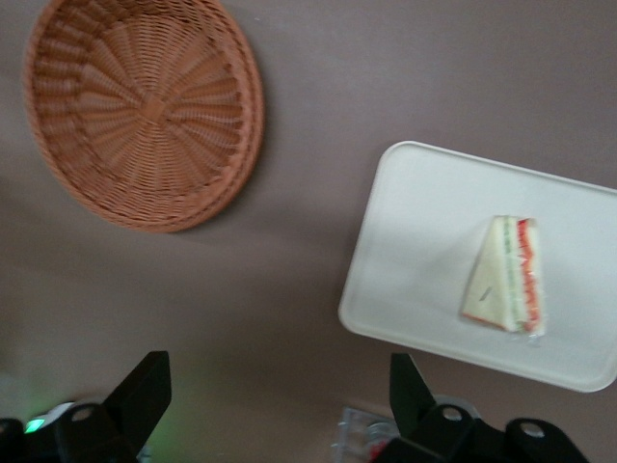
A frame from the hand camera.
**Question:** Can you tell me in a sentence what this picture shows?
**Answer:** A gripper's two black fingers reach in over a plain greyish-brown surface holding a round wicker basket and a white tray with a wrapped sandwich wedge on it.

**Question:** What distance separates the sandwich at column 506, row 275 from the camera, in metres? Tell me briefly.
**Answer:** The sandwich at column 506, row 275 is at a depth of 0.418 meters.

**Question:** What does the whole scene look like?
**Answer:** Seen from above, a round, empty, reddish-brown wicker basket sits at the upper left of a smooth greyish-brown surface, and a white tray with rounded corners lies at the right. On the tray is a triangular sandwich wedge with green and red layers, in clear wrapping. Two black gripper fingers show along the bottom edge, with a partly hidden clear object that has a bit of red near the right one.

